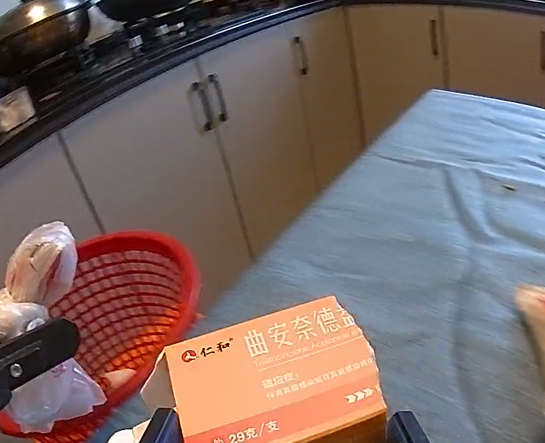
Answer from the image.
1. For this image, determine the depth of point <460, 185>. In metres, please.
0.357 m
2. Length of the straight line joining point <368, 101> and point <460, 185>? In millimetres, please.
1362 mm
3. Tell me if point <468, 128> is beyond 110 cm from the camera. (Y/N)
N
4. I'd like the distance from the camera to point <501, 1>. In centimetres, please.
112.3 cm
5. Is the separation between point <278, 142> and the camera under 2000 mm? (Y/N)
Y
